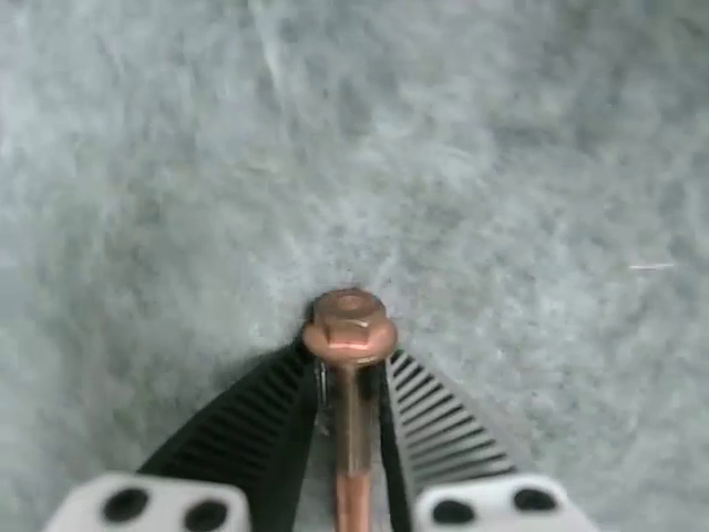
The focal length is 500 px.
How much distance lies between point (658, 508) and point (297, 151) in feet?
0.43

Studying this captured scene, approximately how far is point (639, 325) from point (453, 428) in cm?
5.6

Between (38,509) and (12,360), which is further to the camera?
(38,509)

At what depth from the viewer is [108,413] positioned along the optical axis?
0.478 feet

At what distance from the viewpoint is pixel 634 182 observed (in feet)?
0.34

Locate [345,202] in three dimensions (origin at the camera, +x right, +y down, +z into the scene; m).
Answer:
(-0.002, -0.014, 0.113)

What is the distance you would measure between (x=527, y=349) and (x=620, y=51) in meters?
0.07

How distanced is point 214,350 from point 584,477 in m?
0.10

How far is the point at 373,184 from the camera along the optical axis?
0.11 m

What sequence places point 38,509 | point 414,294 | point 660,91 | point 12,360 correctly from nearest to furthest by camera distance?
point 660,91, point 414,294, point 12,360, point 38,509

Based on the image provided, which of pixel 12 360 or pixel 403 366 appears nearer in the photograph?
pixel 403 366

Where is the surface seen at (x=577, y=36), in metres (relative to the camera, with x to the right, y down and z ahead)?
(0.042, -0.043, 0.095)

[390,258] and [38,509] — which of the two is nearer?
[390,258]

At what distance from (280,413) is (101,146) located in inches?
2.92

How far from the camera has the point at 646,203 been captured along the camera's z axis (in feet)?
0.34

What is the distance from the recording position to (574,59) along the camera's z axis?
0.10 meters

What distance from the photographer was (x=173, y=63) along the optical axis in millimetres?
107

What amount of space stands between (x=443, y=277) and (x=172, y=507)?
0.07m

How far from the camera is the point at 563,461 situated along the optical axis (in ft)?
0.43

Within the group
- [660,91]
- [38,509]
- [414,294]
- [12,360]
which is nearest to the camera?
[660,91]

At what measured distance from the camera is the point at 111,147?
4.57 inches

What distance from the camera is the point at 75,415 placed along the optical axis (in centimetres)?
14.8

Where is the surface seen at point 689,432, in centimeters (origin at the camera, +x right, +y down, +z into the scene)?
(8.2, 4.1, 12.3)
